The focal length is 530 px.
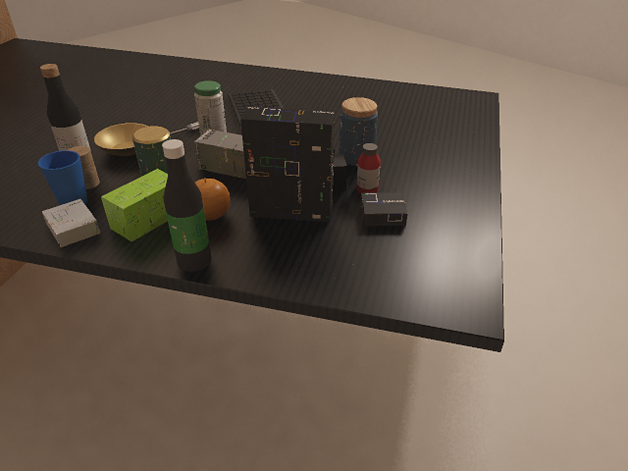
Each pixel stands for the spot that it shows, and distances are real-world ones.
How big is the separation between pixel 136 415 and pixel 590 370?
4.712 ft

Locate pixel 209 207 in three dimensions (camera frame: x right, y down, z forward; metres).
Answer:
(-0.195, -0.053, 0.998)

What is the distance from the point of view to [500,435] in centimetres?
151.1

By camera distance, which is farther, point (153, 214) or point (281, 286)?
point (153, 214)

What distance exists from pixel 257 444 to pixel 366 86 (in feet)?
3.583

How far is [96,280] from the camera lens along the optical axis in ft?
6.727

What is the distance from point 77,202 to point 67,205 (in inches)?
0.70

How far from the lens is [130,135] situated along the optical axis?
4.259 ft

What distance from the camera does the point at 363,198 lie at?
1052mm

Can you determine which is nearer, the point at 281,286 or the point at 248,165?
the point at 281,286

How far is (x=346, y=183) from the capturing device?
3.786ft

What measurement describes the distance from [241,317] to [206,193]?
97.1 cm

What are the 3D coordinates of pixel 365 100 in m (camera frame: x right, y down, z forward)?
(0.115, -0.301, 1.170)

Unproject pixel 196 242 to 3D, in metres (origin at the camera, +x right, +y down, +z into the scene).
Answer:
(-0.196, 0.012, 0.894)

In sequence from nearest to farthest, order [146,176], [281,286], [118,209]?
1. [281,286]
2. [118,209]
3. [146,176]

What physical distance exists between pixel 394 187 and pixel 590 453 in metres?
1.000

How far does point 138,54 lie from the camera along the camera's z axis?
1.784m

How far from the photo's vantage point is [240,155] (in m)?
1.133

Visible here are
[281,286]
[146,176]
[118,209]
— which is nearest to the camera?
[281,286]

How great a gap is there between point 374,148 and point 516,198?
1.658 m

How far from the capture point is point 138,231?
99.5 cm

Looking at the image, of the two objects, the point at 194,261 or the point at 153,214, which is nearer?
the point at 194,261

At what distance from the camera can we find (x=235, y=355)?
1755 millimetres
